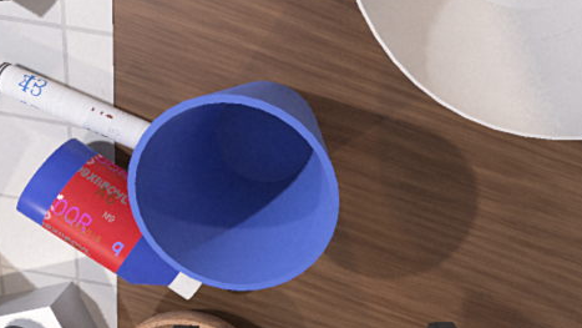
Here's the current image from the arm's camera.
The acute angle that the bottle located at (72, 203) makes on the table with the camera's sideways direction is 37 deg.
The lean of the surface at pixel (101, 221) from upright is 65 deg.
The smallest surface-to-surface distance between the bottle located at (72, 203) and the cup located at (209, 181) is 2.6 centimetres.
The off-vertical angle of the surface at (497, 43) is 39 deg.
